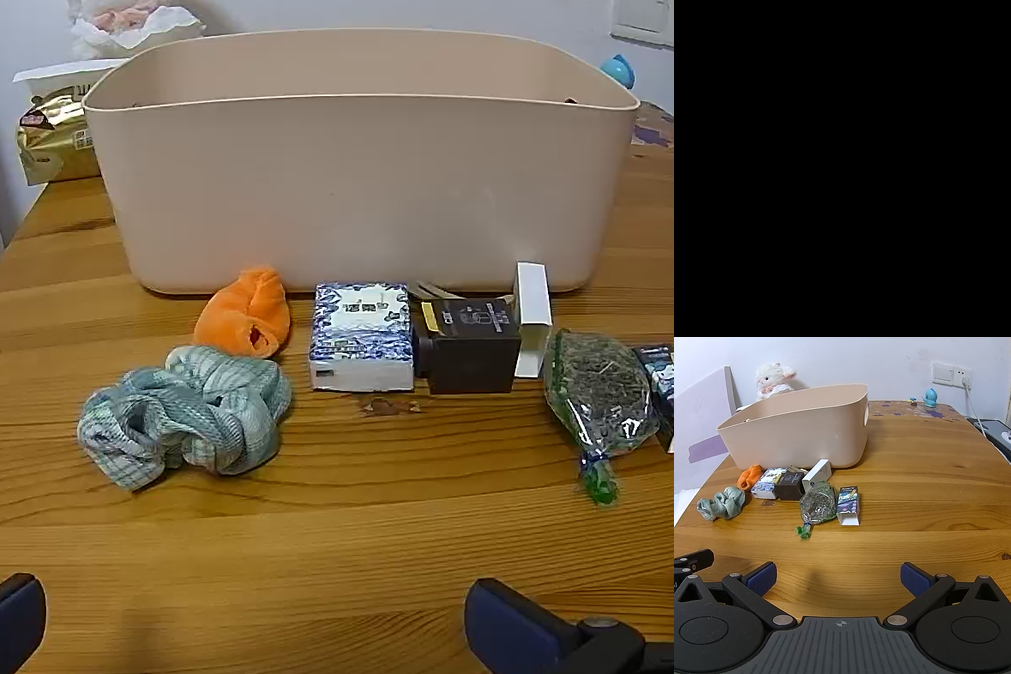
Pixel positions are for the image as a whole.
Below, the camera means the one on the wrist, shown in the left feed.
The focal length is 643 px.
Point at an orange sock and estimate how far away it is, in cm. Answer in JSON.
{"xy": [242, 314], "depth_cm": 30.7}
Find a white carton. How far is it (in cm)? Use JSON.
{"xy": [532, 320], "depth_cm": 27.4}
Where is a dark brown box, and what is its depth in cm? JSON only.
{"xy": [469, 344], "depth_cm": 27.0}
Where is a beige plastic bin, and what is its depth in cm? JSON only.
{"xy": [360, 160], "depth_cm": 28.0}
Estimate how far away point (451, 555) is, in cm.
22.8
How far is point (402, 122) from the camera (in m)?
0.263
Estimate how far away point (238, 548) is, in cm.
23.9
